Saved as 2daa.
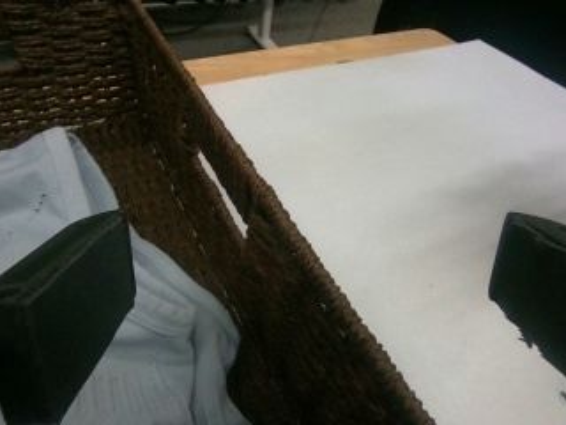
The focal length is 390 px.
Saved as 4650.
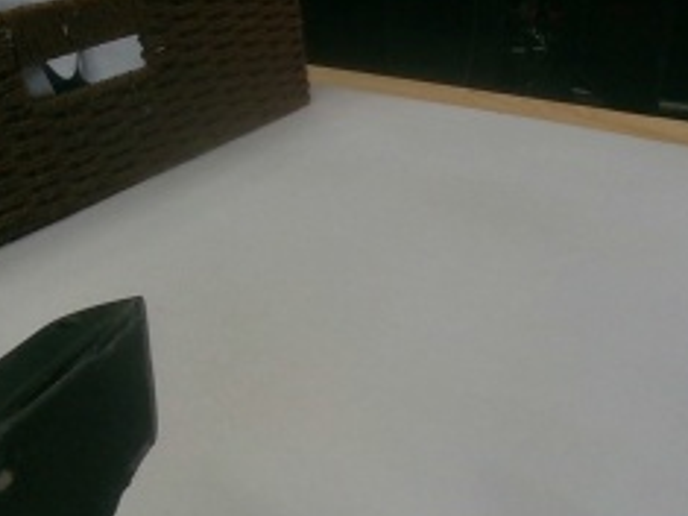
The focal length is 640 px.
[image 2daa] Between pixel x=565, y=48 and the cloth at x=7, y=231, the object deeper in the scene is pixel x=565, y=48.
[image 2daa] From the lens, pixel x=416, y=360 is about 24.9 cm away.
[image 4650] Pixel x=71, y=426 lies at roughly 7.0 cm from the camera.
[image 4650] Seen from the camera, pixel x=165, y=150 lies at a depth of 45.5 cm.
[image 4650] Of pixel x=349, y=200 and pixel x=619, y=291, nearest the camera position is pixel x=619, y=291.
